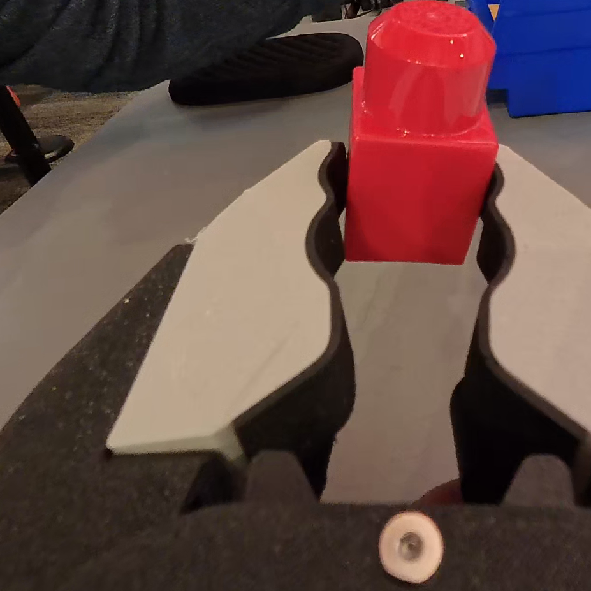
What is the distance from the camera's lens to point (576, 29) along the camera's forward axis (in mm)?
274

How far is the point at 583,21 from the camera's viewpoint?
0.269 metres

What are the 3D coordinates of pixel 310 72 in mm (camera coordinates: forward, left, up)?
(438, -13, 202)

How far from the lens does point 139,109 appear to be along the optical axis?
0.501 m

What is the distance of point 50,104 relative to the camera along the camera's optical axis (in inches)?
108.46

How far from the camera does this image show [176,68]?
0.393 metres

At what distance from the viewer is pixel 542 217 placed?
0.297 feet

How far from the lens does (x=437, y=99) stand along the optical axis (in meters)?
0.093

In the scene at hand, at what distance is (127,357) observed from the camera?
0.081m

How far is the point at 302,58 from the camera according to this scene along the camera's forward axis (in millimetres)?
465

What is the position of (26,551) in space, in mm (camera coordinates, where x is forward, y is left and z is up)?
(65, 25, -24)

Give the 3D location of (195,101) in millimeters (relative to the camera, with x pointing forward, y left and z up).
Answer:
(475, 89, 183)
